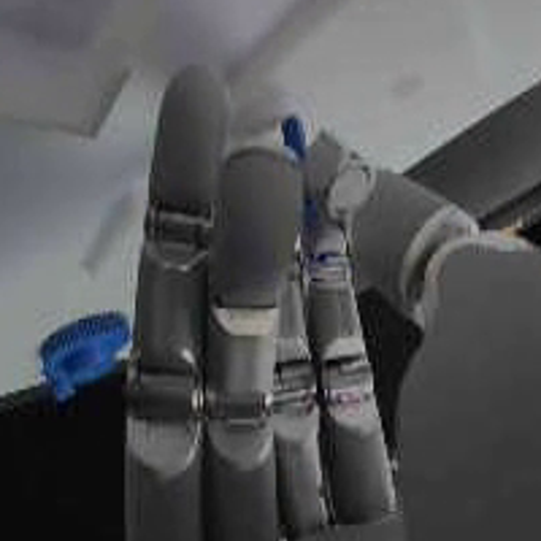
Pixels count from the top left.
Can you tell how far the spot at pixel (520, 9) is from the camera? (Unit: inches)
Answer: 4.3
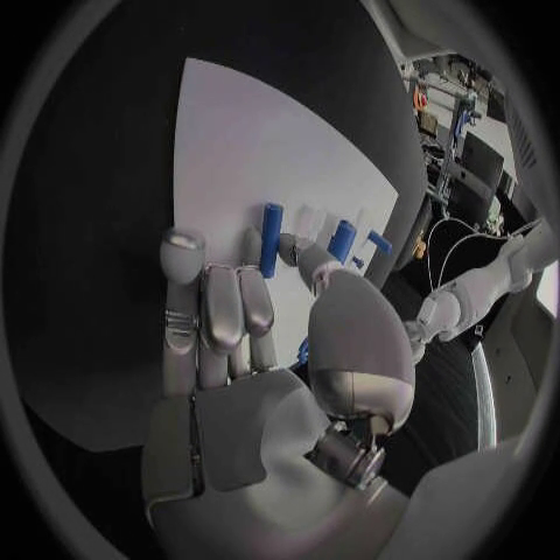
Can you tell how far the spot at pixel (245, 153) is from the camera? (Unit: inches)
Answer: 3.5
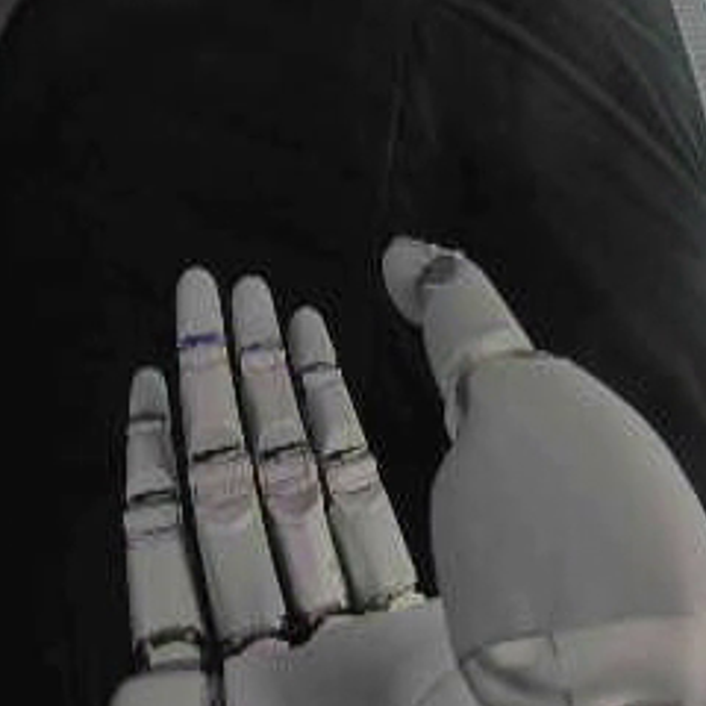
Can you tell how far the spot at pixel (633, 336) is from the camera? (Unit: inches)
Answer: 32.2
